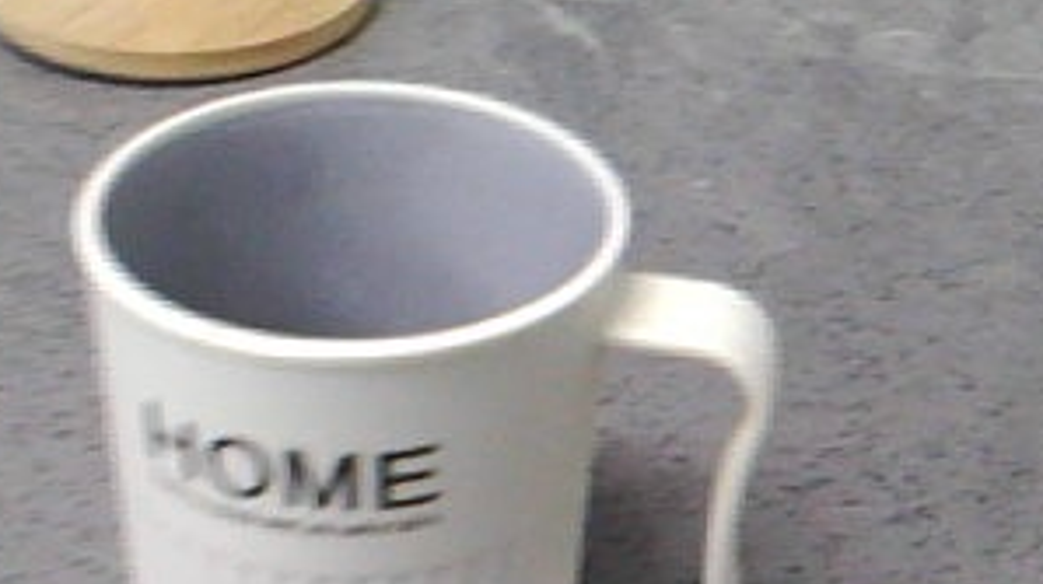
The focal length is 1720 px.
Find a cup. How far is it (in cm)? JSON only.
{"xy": [362, 292], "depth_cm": 31.6}
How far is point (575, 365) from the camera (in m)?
0.251
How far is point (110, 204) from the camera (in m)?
0.268
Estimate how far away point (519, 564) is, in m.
0.270
